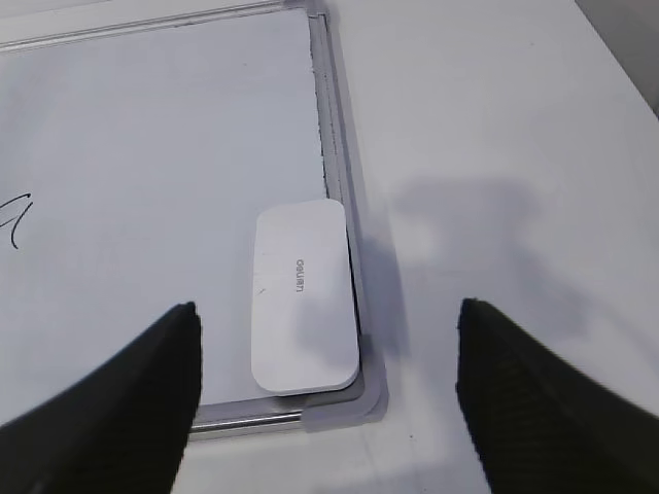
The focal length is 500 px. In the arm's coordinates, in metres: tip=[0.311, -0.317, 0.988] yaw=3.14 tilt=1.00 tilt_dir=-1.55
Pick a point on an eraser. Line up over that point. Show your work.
Eraser: pixel (305, 294)
Spot straight below the gripper: (335, 464)
Error right in the picture ≈ -0.015 m
Error up in the picture ≈ 0.086 m
Picture right, in the arm's axes = (cos(yaw), sin(yaw)) = (cos(3.14), sin(3.14)) = (-1.000, 0.002)
Picture up, in the arm's axes = (-sin(yaw), cos(yaw)) = (-0.002, -1.000)
Move = error right · picture right + error up · picture up = -0.015 · (-1.000, 0.002) + 0.086 · (-0.002, -1.000) = (0.015, -0.086) m
Target = tip + move = (0.311, -0.317) + (0.015, -0.086) = (0.326, -0.403) m
Distance to move = √(0.015² + (-0.086)²) = 0.087 m
Lined up before moving (within 0.02 m)? 0.087 ≥ 0.02, so no
